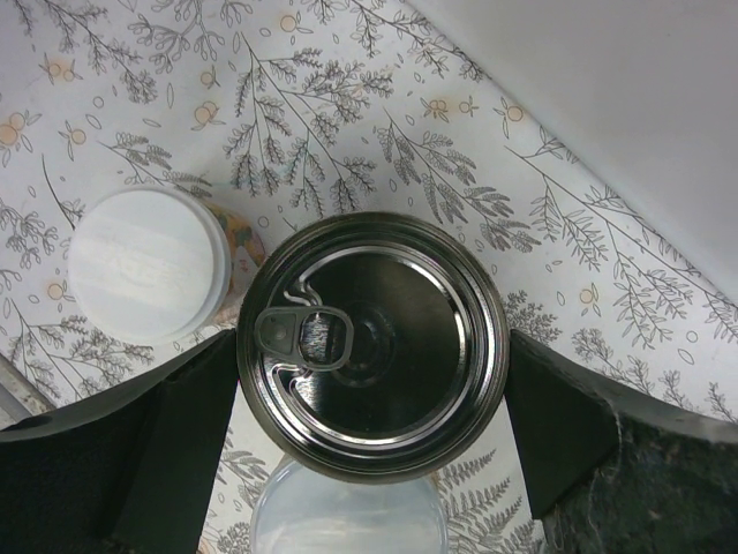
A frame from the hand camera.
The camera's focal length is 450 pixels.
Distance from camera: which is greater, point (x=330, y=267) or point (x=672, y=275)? point (x=672, y=275)
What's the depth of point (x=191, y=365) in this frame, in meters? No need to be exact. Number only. 0.11
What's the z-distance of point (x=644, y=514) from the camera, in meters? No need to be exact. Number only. 0.07
